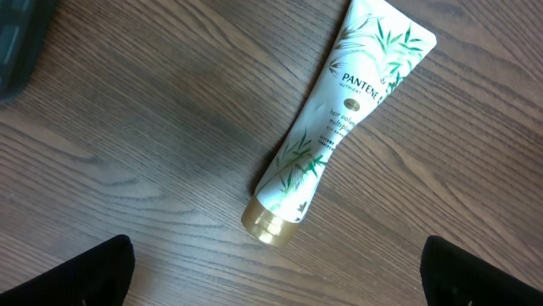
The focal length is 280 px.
> If this photo were flipped top-to-bottom, would the gold cap at (272, 229) appear to the left or right of the white Pantene tube?
left
> For 'the gripper does not have the white Pantene tube on its ___ side' to be inaccurate in the camera view, which word goes in the blank, right or left?
right
